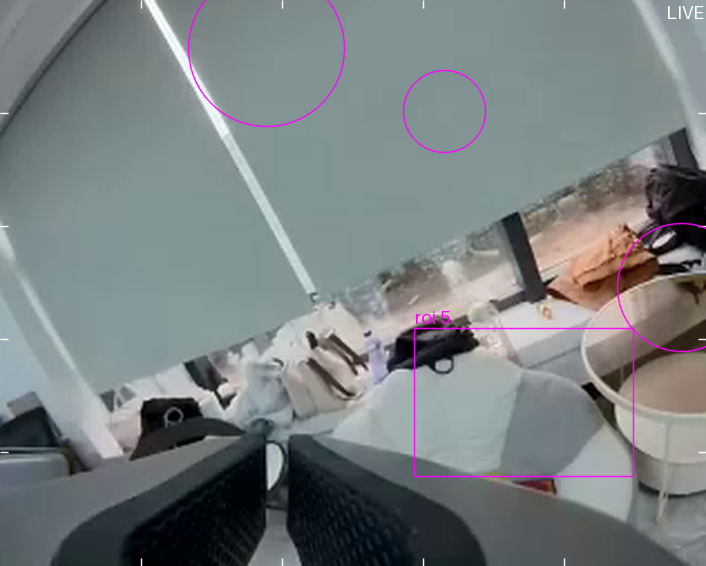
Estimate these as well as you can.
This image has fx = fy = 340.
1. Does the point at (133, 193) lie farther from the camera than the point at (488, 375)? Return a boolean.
true
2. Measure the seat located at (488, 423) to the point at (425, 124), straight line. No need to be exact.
Measured in 3D, the distance from the seat located at (488, 423) to the point at (425, 124) is 1001 mm.
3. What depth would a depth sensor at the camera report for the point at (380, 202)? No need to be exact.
The estimated depth of the point at (380, 202) from the camera is 1245 mm.
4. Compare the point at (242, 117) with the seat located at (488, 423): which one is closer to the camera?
When the point at (242, 117) and the seat located at (488, 423) are compared by distance to the camera, the closer is the seat located at (488, 423).
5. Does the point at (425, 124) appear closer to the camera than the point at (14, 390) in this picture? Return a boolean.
true
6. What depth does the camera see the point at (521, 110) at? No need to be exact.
In camera coordinates, the point at (521, 110) has a depth of 1103 mm.
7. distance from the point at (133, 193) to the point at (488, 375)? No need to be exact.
The distance from the point at (133, 193) to the point at (488, 375) is 1583 mm.
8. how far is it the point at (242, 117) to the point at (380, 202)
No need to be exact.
The point at (380, 202) lies at a distance from the point at (242, 117) of about 630 mm.
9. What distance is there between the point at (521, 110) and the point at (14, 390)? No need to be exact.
The point at (14, 390) lies at a distance from the point at (521, 110) of about 3293 mm.
